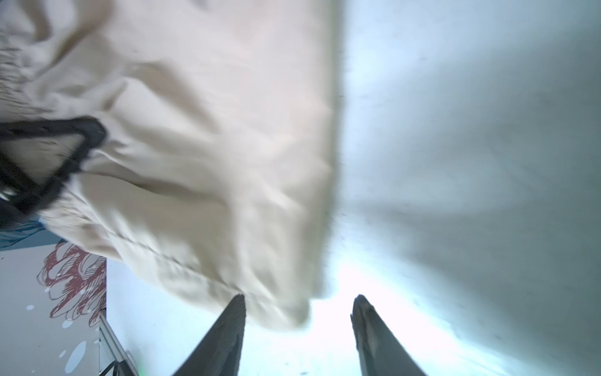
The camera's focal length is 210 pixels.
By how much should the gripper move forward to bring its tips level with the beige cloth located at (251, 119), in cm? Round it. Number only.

9

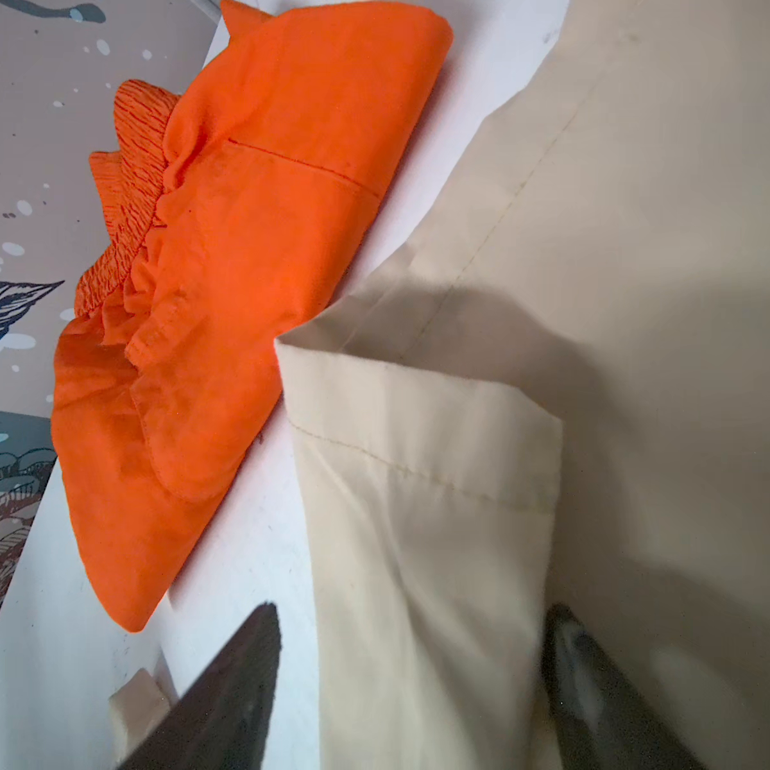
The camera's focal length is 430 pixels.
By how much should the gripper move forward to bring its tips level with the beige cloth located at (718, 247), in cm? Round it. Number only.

4

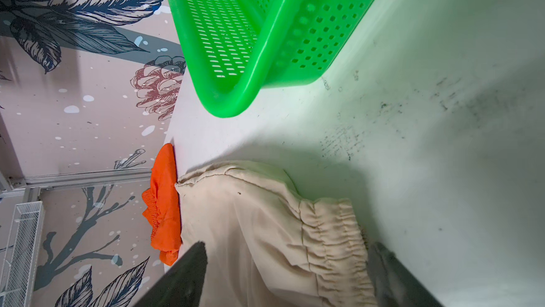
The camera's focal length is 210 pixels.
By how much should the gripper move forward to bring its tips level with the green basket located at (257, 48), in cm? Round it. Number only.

6

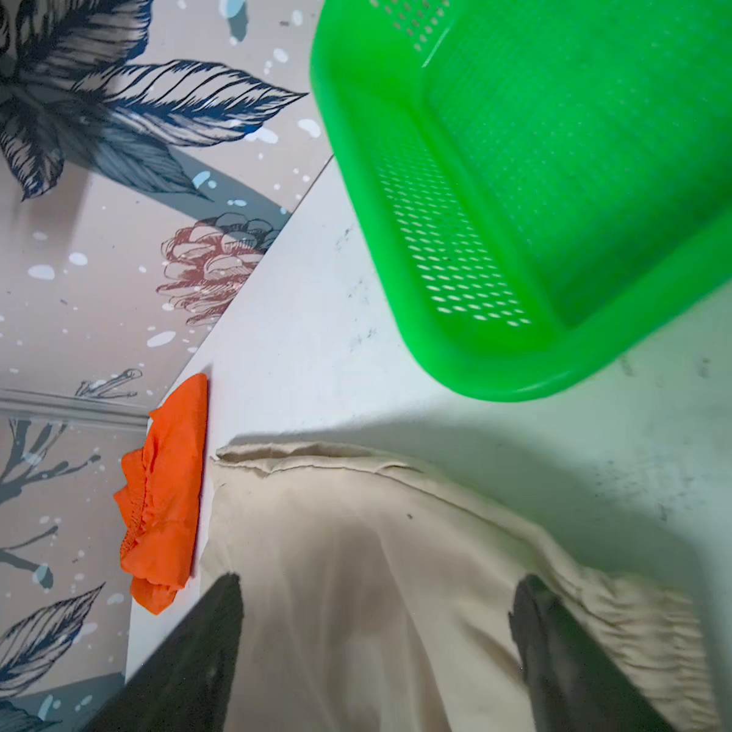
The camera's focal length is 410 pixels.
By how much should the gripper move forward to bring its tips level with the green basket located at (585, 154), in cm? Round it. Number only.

20

